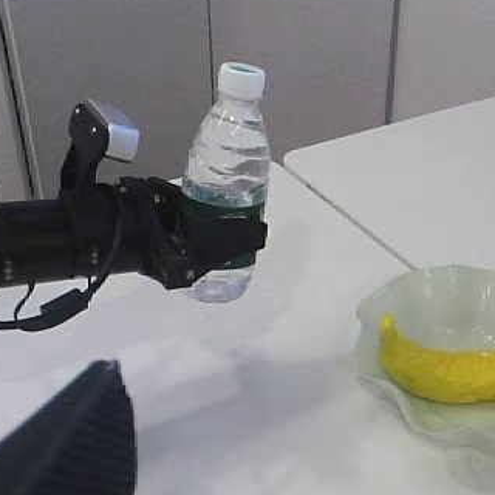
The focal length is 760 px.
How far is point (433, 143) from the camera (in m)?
1.081
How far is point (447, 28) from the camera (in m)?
1.583
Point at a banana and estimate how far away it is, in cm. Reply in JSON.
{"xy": [469, 376], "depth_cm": 63.5}
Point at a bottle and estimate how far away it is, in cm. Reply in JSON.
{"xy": [228, 155], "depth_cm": 52.5}
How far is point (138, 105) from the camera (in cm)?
154.6
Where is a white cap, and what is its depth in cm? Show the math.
Pixel: (238, 79)
Opposite edges: (219, 76), (263, 85)
Apparent span = √((263 - 219)² + (85 - 76)²) = 45 px
Real span ≈ 3.1 cm
Depth = focal length · real span / apparent span = 760 · 3.1 / 45 = 52.4 cm
